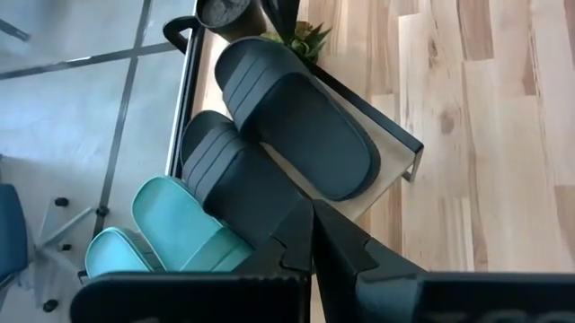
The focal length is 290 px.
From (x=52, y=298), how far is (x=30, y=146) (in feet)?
4.11

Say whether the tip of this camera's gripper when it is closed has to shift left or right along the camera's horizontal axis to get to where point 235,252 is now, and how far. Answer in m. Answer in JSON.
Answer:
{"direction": "left", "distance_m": 0.066}

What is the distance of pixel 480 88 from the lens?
429 millimetres

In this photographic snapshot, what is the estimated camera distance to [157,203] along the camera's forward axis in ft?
1.18

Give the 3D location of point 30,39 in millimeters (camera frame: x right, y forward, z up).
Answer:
(-2438, 2720, 1173)

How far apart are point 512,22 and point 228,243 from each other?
0.52m

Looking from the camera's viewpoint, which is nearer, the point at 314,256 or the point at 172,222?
the point at 314,256

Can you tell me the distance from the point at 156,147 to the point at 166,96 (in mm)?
354

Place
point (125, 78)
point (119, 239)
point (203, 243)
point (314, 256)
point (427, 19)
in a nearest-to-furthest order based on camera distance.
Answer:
1. point (314, 256)
2. point (203, 243)
3. point (119, 239)
4. point (427, 19)
5. point (125, 78)

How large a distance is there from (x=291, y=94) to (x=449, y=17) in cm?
36.7

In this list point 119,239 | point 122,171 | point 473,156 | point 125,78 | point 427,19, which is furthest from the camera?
point 125,78

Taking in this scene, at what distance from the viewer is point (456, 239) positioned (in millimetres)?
396

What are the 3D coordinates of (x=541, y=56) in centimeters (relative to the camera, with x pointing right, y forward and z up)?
(35.9, 41.1, 15.3)

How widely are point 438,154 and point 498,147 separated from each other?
0.08 m

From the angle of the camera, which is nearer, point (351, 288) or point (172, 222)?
point (351, 288)

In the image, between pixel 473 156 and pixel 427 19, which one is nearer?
pixel 473 156

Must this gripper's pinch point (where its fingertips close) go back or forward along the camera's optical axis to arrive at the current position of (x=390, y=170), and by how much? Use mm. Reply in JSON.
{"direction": "forward", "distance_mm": 158}

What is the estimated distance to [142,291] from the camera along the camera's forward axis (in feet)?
0.11

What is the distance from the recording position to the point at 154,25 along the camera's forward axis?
2139 mm

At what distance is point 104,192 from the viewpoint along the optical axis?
1.92 m

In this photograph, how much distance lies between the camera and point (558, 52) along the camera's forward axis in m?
0.41

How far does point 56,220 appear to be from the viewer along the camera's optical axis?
1.97 m

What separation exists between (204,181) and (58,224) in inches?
88.52

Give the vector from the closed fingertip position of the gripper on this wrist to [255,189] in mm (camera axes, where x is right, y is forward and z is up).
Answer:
(-43, 176, -6)

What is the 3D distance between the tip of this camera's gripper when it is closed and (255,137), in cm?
19.7

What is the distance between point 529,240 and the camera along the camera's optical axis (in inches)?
14.49

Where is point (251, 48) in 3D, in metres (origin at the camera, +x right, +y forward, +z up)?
(-0.040, 0.301, 0.121)
